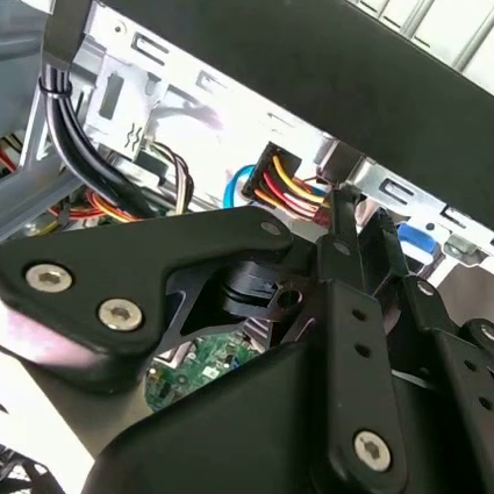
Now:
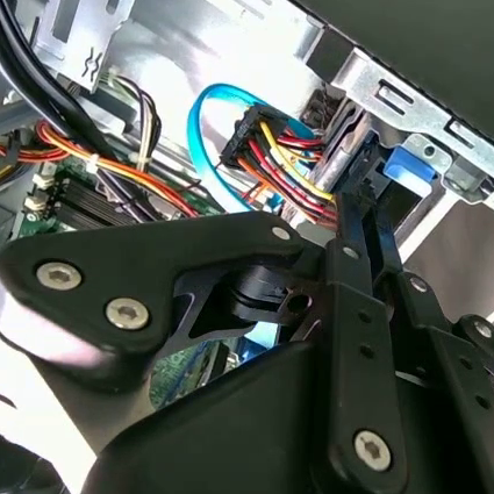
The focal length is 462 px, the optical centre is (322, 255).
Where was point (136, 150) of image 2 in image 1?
[171, 202]
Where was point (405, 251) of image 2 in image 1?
hidden
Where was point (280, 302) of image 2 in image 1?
moved
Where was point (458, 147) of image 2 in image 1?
[453, 227]
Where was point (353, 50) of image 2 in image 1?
[362, 157]
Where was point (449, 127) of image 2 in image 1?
[445, 212]
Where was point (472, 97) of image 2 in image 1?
[462, 191]
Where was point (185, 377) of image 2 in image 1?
hidden
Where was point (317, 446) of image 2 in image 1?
on the gripper
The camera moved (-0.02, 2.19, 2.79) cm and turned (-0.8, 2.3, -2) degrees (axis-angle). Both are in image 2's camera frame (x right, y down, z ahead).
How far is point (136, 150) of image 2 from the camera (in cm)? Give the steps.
Match in image 1: (171, 202)
Lens distortion: small
Corrected for the turn = (171, 202) rotated by (0.8, -2.3, 2) degrees = (152, 189)
Parallax in y = 189 − 150 = 39 px
Pixels from centre = 189 − 255 = -66 px
Depth = (focal length × move down − pixels from centre × move ahead) / parallax = (462 × 2.19 − (-66) × 2.79) / 39 = (1011.78 − (-184.14)) / 39 = 1195.92 / 39 = 30.7 cm
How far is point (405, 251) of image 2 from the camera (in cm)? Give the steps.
Match in image 1: hidden, so can't triangulate
Depth by eye ≈ 17.4 cm
